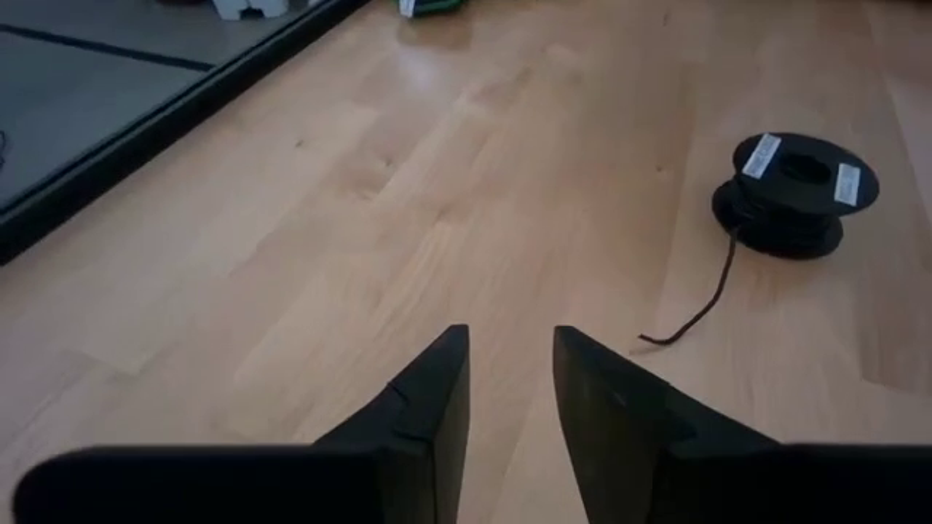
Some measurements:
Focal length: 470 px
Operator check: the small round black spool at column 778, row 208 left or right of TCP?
right

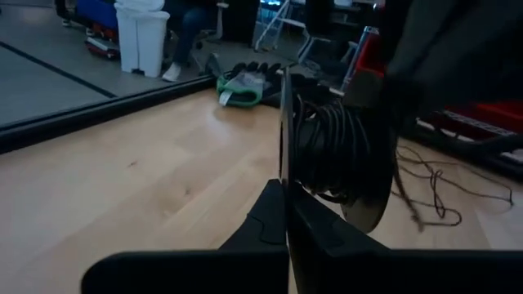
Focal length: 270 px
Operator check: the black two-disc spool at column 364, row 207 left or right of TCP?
right

